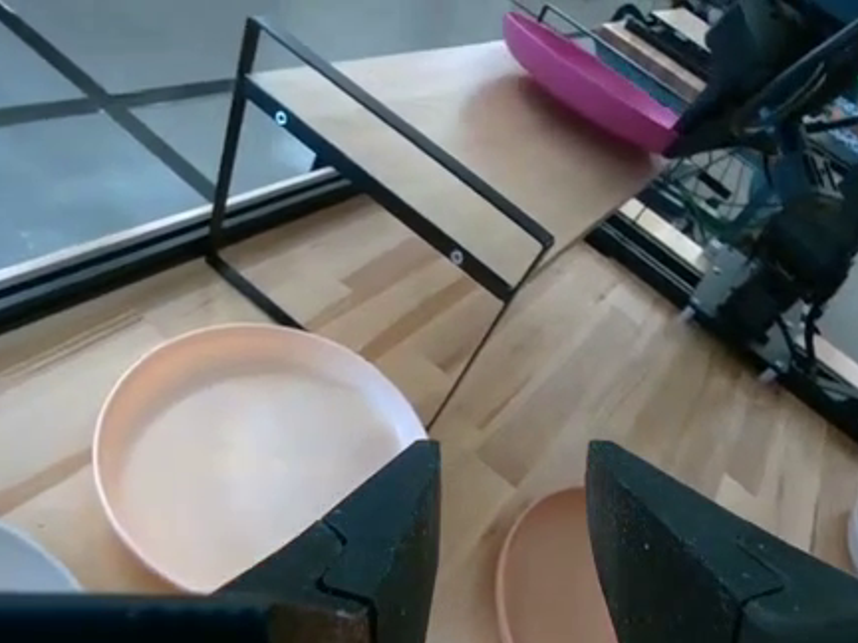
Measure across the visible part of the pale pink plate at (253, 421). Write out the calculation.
Physical size: about 17.4 cm
Opposite edges: (115, 528), (346, 349)
Apparent size = sqrt((346 - 115)^2 + (528 - 349)^2) = 292 px
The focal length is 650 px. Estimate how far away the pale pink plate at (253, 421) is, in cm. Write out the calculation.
Depth = focal length * physical size / apparent size = 650 * 17.4 / 292 = 38.7 cm
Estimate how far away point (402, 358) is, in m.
0.48
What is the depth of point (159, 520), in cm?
32.4
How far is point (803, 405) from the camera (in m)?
0.70
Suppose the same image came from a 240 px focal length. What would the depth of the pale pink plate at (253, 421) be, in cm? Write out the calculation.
Depth = focal length * physical size / apparent size = 240 * 17.4 / 292 = 14.3 cm
